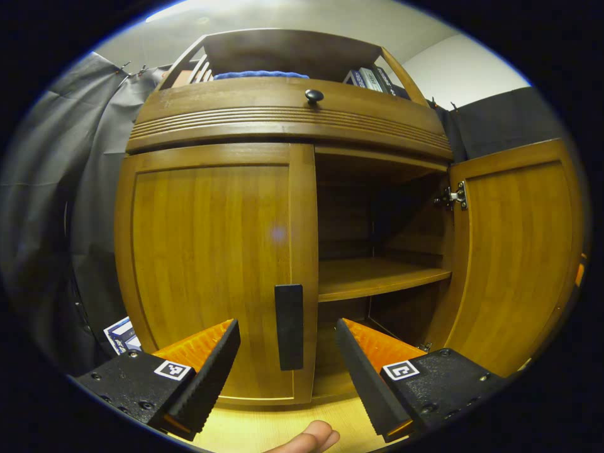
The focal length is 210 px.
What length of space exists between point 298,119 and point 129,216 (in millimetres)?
257

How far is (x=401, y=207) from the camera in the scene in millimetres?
451

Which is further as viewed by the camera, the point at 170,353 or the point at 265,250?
the point at 265,250

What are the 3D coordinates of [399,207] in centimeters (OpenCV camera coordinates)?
(24.5, -5.5, 45.9)

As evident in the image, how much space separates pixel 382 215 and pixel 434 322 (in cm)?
35.7

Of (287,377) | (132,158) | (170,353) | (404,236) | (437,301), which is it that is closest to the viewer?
(170,353)

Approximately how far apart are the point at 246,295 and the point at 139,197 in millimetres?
191

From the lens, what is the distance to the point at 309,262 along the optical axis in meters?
0.229

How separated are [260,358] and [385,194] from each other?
524 mm

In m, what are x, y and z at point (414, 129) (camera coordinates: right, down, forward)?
(0.192, -0.182, 0.261)

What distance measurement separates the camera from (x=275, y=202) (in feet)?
0.727

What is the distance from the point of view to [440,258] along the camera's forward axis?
1.034 feet

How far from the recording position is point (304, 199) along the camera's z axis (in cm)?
22.7

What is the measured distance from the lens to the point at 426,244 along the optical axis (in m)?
0.361

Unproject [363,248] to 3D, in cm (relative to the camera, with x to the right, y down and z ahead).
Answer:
(20.1, 8.1, 62.5)

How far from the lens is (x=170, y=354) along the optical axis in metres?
0.072

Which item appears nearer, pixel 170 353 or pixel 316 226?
pixel 170 353

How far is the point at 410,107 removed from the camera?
0.266 metres

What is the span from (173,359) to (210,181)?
0.653ft

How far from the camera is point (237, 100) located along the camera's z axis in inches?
8.37

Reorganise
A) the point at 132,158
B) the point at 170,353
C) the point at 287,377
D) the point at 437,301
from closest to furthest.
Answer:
the point at 170,353, the point at 132,158, the point at 287,377, the point at 437,301

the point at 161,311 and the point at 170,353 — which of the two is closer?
the point at 170,353

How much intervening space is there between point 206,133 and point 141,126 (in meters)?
0.120
